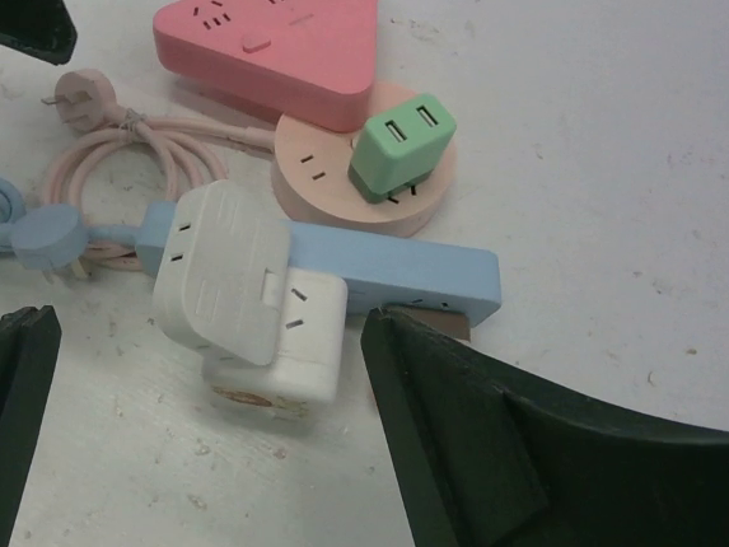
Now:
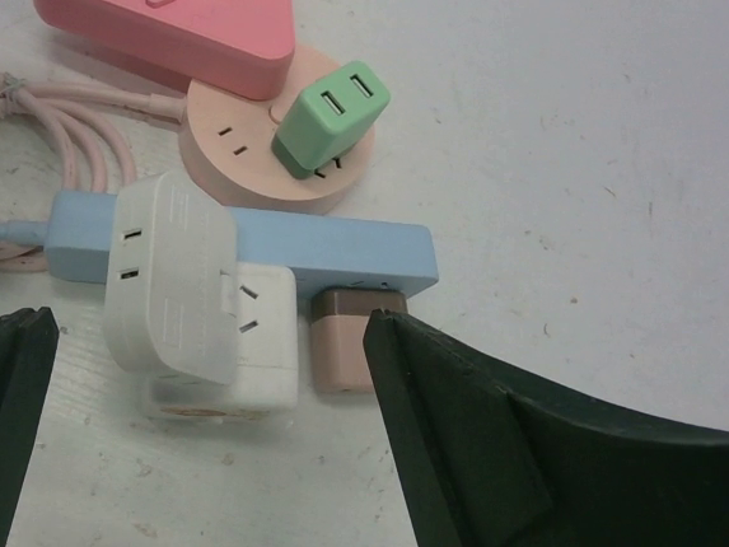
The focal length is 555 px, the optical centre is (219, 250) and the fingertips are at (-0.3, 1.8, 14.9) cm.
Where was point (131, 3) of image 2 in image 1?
[230, 49]
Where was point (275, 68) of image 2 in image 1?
[351, 102]
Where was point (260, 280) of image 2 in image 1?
[311, 285]
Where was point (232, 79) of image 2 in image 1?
[314, 113]
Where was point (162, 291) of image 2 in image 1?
[200, 274]
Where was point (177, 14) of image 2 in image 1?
[267, 57]
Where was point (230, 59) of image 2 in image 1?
[312, 94]
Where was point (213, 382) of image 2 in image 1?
[247, 361]
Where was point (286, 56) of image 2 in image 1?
[363, 91]
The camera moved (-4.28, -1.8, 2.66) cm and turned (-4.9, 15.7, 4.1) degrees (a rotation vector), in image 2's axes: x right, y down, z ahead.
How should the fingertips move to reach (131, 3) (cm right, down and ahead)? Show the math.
Same point in image 1: (230, 49)
Lens distortion: small
Corrected for the turn = (230, 49) rotated by (4.9, -15.7, -4.1) degrees = (55, -10)
Shift in x = 55 - 131 = -76 px
Pixels from centre = 55 - 219 = -164 px
Depth = (focal length · move right - pixels from centre · move ahead) / shift = (555 · (-4.28) - (-164) · 2.66) / (-76) = (-2375.4 - (-436.24)) / (-76) = -1939.16 / (-76) = 25.5 cm
Right of the camera ≈ -4.1 cm
Down from the camera ≈ -11.5 cm
Offset = (right, down, depth) - fingertips = (-4.1, -11.5, 25.5) - (-0.3, 1.8, 14.9) = (-3.8, -13.3, 10.6) cm
Would closing now pinch that exact spot? no
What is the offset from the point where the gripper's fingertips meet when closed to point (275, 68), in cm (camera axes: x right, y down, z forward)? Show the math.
Same point in image 1: (351, 102)
Lens distortion: small
Corrected for the turn = (351, 102) rotated by (4.9, -15.7, -4.1) degrees = (185, 50)
Shift in x = 185 - 275 = -90 px
Pixels from centre = 185 - 219 = -34 px
Depth = (focal length · move right - pixels from centre · move ahead) / shift = (555 · (-4.28) - (-34) · 2.66) / (-90) = (-2375.4 - (-90.44)) / (-90) = -2284.96 / (-90) = 25.4 cm
Right of the camera = (x - centre x) · depth / focal length = (275 - 219) · 25.4 / 555 = 2.6 cm
Down from the camera = (y - centre y) · depth / focal length = (68 - 250) · 25.4 / 555 = -8.3 cm
Offset = (right, down, depth) - fingertips = (2.6, -8.3, 25.4) - (-0.3, 1.8, 14.9) = (2.9, -10.1, 10.5) cm
Would closing now pinch that exact spot? no
